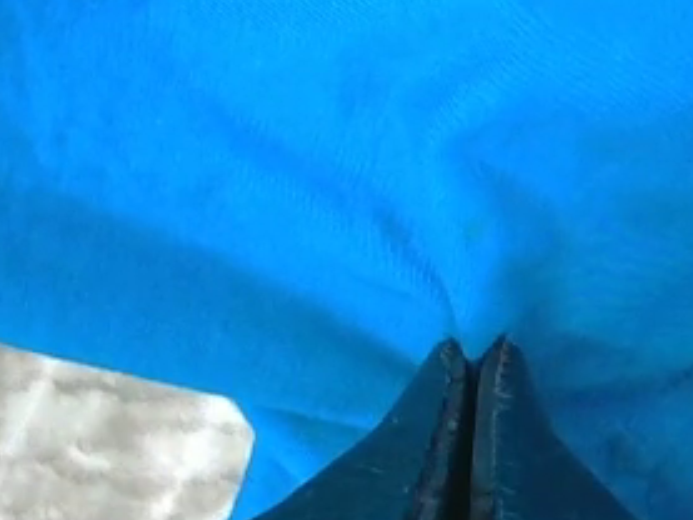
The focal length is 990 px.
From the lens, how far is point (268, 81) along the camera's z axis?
5.53 inches

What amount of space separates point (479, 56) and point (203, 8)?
3.9cm

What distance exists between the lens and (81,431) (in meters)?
0.176

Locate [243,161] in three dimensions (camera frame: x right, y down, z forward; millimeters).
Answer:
(-14, -14, 145)

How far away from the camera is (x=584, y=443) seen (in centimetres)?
14.4

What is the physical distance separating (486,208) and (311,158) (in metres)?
0.026

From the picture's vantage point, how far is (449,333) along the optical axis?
14.4 centimetres

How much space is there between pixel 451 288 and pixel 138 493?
0.236 ft

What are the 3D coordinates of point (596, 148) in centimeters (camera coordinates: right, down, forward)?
(3.4, -1.5, 12.9)

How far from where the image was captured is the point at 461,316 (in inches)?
5.51

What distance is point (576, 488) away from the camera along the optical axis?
0.089 m

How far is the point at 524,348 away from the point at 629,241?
2.2cm

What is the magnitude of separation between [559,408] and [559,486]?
0.056 meters

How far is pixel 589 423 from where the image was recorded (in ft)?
0.471

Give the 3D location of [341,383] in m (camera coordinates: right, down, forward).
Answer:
(0.000, 0.019, 0.150)

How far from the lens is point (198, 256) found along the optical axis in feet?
0.497

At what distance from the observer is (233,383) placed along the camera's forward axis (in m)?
0.155

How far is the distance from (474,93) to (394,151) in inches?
0.55
